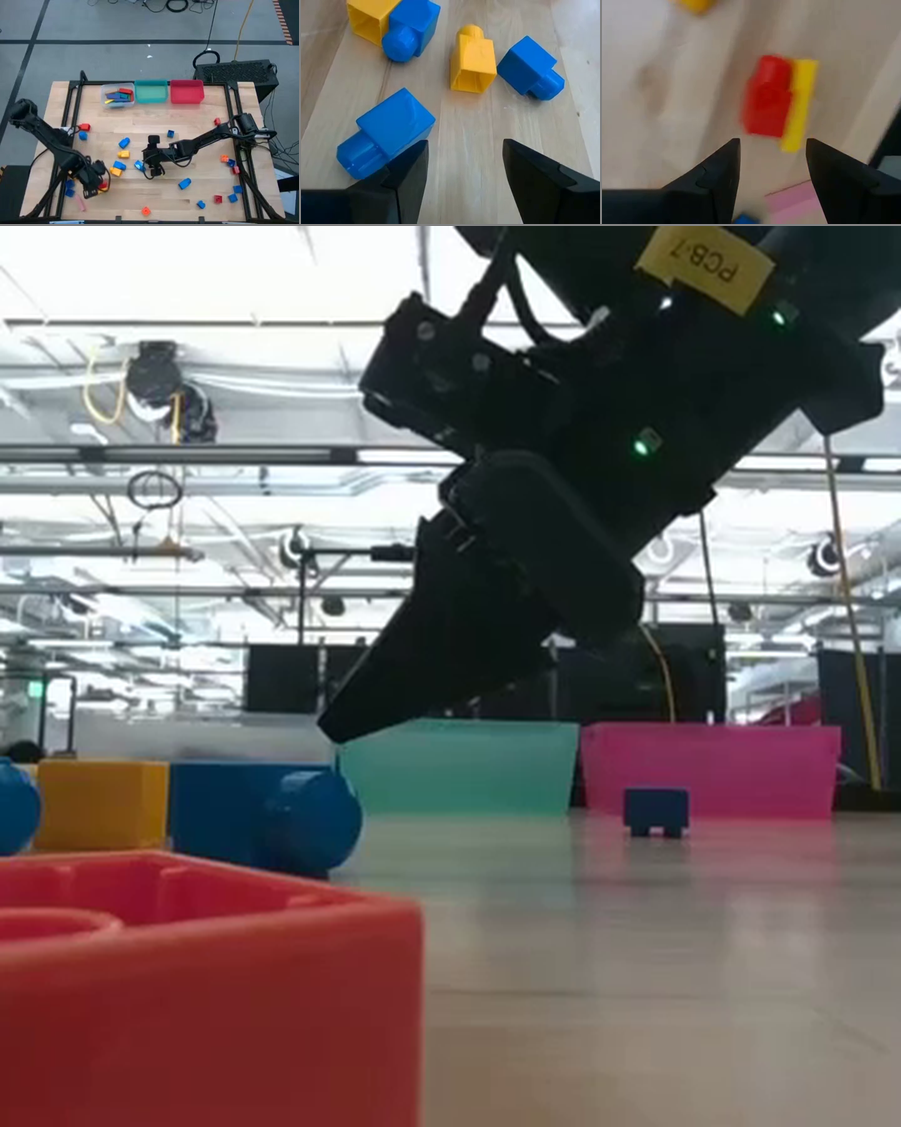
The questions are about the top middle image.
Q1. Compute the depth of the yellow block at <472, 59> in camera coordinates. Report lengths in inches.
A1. Its depth is about 6.4 in.

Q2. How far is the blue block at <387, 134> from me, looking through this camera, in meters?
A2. About 0.119 m from the camera.

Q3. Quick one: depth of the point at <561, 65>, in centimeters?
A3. Maybe 23.5 cm.

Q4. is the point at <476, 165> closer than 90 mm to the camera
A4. nope

